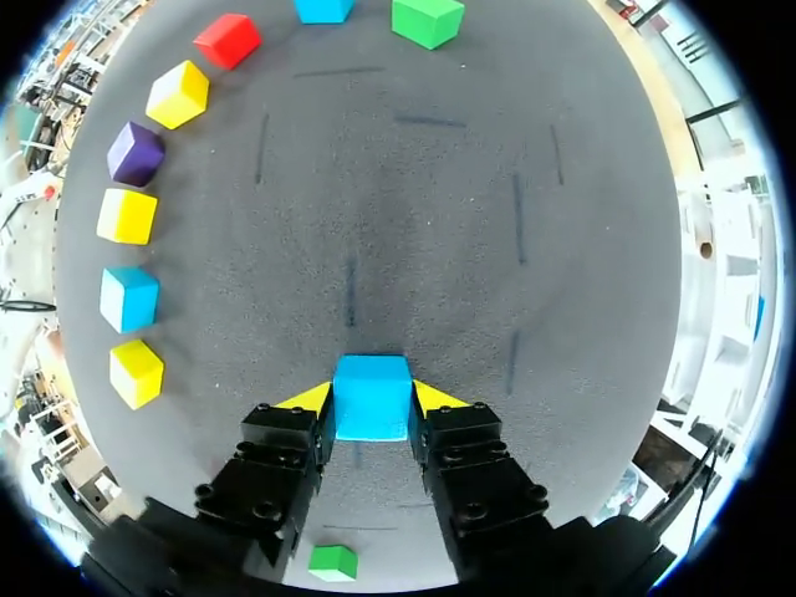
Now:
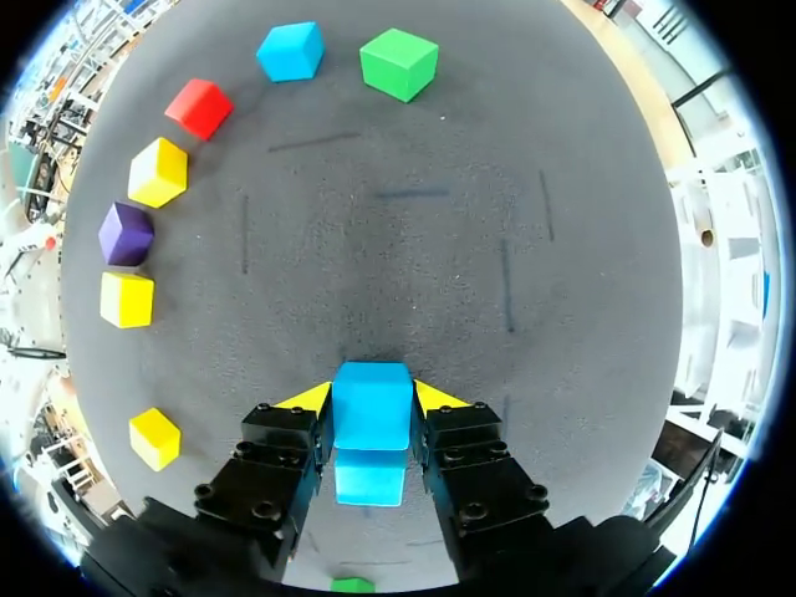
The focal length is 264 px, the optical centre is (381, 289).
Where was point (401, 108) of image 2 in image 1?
[425, 54]
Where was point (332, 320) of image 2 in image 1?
[339, 233]
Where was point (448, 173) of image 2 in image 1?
[464, 113]
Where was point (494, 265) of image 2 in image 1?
[503, 200]
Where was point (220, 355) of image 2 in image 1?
[217, 269]
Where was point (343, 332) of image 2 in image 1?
[349, 246]
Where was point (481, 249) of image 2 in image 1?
[492, 183]
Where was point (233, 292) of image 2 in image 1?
[239, 204]
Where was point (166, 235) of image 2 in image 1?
[177, 154]
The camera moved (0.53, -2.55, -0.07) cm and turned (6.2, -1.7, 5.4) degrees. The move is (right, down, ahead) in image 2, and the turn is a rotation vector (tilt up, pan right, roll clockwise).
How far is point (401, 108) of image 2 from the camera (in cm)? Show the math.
Same point in image 1: (425, 54)
Lens distortion: too large to triangulate
Depth by eye ≈ 11.8 cm
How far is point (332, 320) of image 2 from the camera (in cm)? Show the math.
Same point in image 1: (339, 233)
Lens distortion: small
With the camera's turn undone = (339, 233) rotated by (-6.2, 1.7, -5.4) degrees = (344, 266)
Shift in y = 266 − 320 = -54 px
Pixels from centre = 266 − 289 = -23 px
Depth = (focal length × move down − pixels from centre × move ahead) / shift = (264 × (-2.55) − (-23) × (-0.07)) / (-54) = (-673.2 − 1.61) / (-54) = -674.81 / (-54) = 12.5 cm
